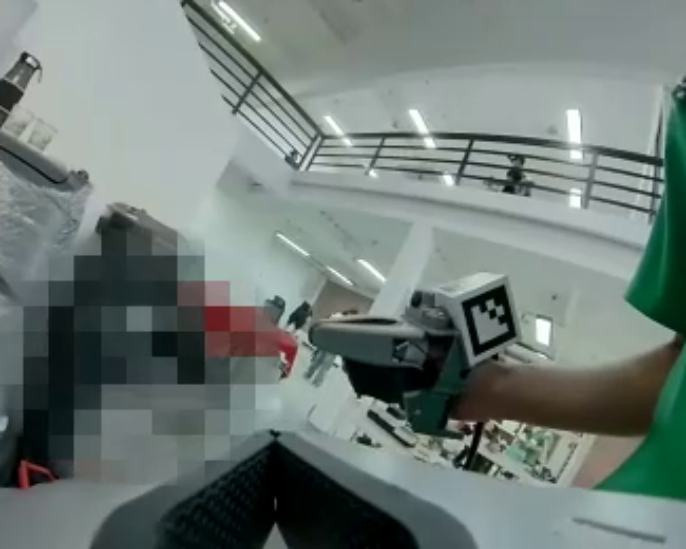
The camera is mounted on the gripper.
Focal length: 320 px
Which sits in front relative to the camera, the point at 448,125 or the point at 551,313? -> point at 551,313
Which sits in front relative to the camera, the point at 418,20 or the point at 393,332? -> point at 393,332
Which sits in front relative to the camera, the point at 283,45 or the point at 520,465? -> point at 520,465
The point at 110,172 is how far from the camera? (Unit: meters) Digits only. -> 1.75
